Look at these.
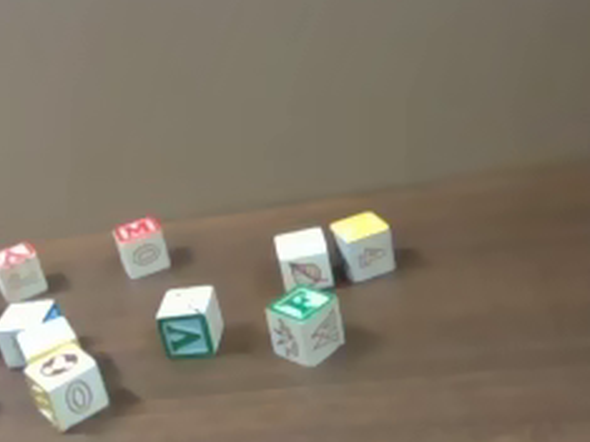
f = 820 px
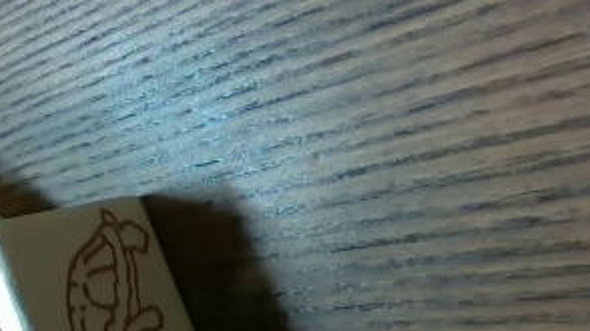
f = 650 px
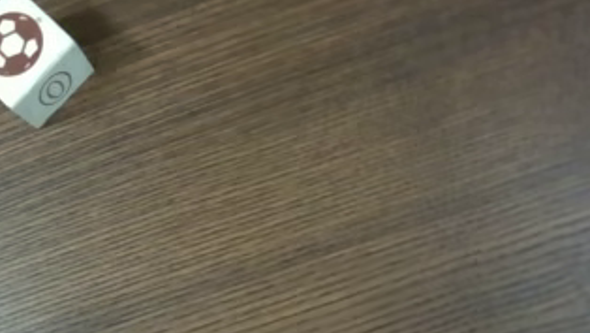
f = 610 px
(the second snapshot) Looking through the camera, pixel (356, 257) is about 8.5 cm away.
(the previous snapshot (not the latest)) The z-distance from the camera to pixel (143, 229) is 9.6 cm.
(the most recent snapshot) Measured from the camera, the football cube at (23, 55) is 18.8 cm away.
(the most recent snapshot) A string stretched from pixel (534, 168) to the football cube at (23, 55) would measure 17.4 cm.
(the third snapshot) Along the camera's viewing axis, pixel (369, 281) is 21.4 cm out.
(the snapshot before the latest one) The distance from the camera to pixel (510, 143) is 7.6 cm.
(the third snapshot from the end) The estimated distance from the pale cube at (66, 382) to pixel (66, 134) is 26.3 cm.
